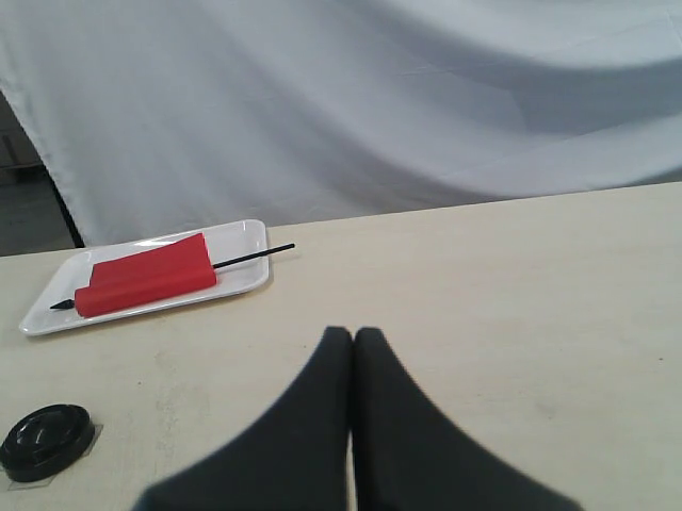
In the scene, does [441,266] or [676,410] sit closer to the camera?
[676,410]

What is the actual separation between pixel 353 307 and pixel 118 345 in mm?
234

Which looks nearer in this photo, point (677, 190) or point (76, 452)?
point (76, 452)

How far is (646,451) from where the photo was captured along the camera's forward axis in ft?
1.103

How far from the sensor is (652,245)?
55.9cm

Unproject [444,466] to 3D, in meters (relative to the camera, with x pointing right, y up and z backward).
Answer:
(0.013, -0.028, -0.064)

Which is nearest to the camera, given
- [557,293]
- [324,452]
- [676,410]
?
[324,452]

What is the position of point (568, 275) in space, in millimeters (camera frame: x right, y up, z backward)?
(229, -41, -530)

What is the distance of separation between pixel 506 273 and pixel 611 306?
0.103m

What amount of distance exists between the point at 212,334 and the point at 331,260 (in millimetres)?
171

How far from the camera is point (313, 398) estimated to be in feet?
0.282

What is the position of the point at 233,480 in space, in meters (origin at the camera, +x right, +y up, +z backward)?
(-0.012, -0.028, -0.060)

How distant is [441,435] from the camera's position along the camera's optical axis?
0.242 ft

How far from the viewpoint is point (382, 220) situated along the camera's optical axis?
70.5 centimetres

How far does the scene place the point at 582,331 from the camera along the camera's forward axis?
448 millimetres

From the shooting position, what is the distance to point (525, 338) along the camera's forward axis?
45.1 centimetres

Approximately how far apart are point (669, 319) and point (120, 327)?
1.698ft

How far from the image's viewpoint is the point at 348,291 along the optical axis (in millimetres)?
555

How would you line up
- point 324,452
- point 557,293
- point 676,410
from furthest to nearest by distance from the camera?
point 557,293 → point 676,410 → point 324,452

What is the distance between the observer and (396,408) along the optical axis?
0.271 feet

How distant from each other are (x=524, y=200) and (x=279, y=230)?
33.1cm

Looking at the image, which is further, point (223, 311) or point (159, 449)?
point (223, 311)

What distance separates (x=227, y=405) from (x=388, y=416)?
0.375m
